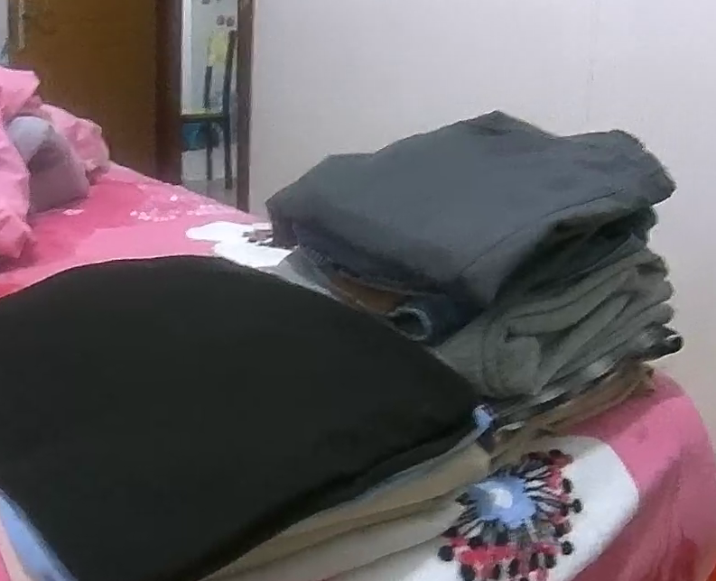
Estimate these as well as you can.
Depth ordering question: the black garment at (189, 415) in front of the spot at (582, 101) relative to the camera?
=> Yes.
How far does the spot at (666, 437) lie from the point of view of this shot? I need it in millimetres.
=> The camera is 475 mm from the spot at (666, 437).
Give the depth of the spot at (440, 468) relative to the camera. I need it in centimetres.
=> I'd estimate 33.6 cm.
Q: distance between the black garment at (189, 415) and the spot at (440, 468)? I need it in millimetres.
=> Estimated: 132 mm.
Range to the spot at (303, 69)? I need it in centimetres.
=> I'd say 192.6 cm.
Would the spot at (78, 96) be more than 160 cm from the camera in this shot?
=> Yes.
